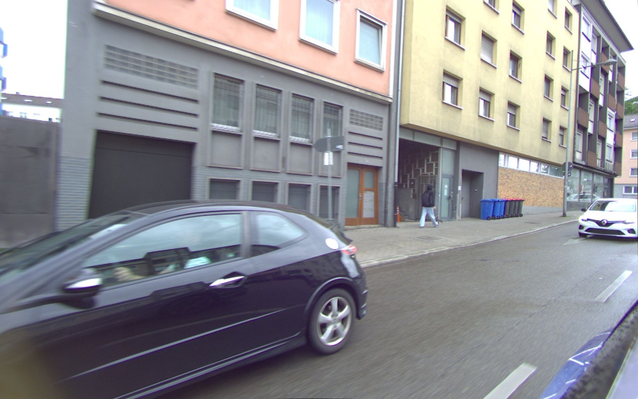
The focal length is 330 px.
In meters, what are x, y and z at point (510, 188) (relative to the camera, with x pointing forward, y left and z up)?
(19.70, -11.67, 0.43)

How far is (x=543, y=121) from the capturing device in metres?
21.3

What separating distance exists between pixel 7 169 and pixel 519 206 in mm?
21880

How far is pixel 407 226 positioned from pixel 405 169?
513 cm

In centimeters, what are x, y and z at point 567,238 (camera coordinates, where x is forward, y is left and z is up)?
(1161, -889, -144)

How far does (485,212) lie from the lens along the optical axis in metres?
17.4

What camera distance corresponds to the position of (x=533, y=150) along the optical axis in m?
20.5

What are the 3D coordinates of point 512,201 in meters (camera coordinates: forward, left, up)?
(18.57, -11.11, -0.30)

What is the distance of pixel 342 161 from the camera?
11.6m

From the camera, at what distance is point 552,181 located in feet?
77.9

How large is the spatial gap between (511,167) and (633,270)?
14.5m

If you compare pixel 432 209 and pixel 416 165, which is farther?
pixel 416 165

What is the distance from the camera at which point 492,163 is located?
18.4m

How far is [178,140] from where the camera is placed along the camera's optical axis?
8.50 meters

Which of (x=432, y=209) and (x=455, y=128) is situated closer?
(x=432, y=209)

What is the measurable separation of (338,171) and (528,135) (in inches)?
589

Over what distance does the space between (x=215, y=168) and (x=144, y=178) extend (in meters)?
1.74

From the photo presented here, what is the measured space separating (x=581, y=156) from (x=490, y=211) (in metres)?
15.9

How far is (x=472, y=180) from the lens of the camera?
60.8 feet

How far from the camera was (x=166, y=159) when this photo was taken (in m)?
8.49

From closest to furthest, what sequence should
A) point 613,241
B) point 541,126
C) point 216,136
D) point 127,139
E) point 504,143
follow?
point 127,139 < point 216,136 < point 613,241 < point 504,143 < point 541,126

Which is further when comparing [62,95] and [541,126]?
[541,126]

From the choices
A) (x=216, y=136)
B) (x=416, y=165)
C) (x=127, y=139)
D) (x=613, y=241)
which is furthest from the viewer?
(x=416, y=165)
